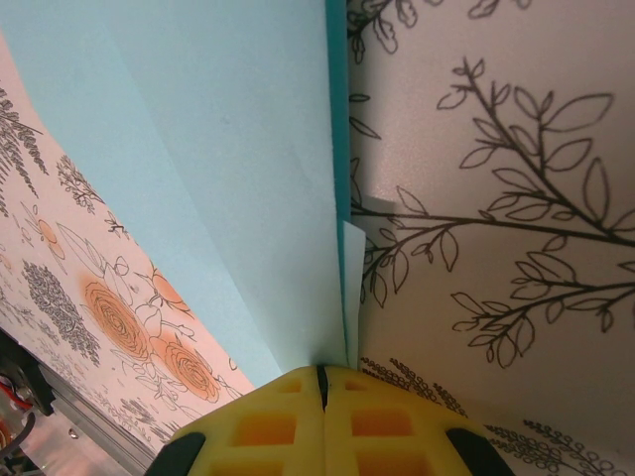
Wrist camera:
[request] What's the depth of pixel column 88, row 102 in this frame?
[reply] roughly 9.3 centimetres
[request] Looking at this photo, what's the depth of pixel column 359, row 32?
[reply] roughly 5.2 centimetres
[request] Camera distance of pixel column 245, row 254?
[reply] roughly 8.6 centimetres
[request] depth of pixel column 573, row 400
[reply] roughly 6.1 centimetres
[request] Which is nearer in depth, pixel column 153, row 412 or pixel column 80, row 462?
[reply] pixel column 153, row 412
